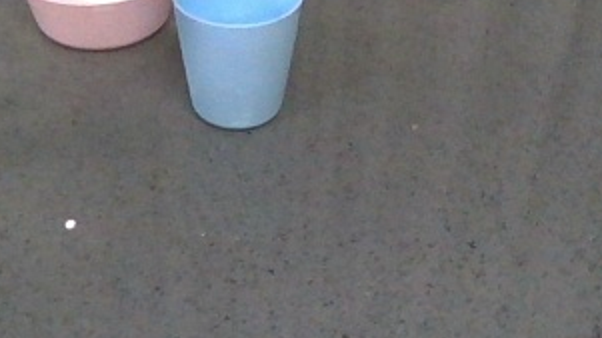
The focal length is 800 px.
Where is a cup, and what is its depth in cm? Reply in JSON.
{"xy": [239, 9], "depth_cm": 50.4}
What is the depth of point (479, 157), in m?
0.467
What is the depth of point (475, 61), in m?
0.553
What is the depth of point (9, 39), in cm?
57.9
